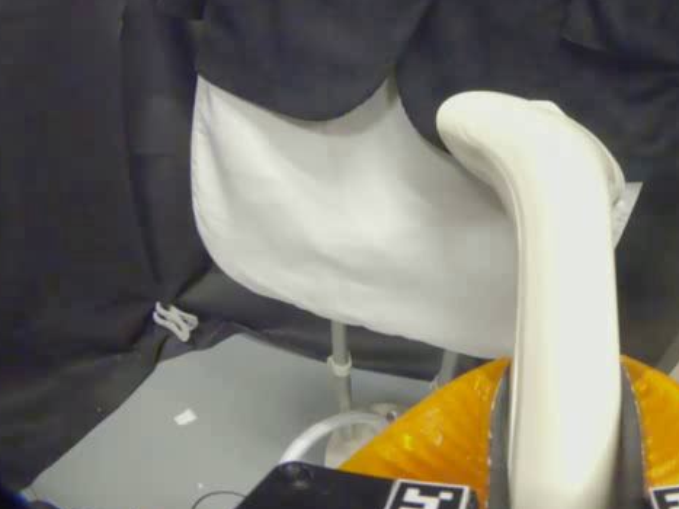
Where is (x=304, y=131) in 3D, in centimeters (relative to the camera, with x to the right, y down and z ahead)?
(-2.7, -8.8, 30.1)

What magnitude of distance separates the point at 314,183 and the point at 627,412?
0.26 m

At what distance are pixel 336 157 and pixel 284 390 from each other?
1285 mm

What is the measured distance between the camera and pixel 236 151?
0.33 metres

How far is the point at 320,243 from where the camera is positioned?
33.5 cm

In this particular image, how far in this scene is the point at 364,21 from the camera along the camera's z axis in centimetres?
24.9

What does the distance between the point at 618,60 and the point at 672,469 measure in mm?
260

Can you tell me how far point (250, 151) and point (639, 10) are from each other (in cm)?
27.6

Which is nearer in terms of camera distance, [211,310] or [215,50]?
[215,50]

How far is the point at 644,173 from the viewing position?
0.25 m

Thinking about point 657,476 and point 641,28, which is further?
point 641,28

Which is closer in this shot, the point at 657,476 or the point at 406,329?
the point at 657,476

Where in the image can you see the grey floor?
(213, 431)

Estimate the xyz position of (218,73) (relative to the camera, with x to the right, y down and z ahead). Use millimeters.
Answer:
(-97, -131, 300)

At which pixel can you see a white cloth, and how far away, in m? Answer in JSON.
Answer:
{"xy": [327, 213], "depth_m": 0.322}

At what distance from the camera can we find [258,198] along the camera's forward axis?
0.34 metres

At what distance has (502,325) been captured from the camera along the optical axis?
0.33m

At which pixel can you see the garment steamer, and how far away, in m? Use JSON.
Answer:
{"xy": [560, 327], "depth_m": 0.113}

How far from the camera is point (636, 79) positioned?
0.22m

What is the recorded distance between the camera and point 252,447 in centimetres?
122.5
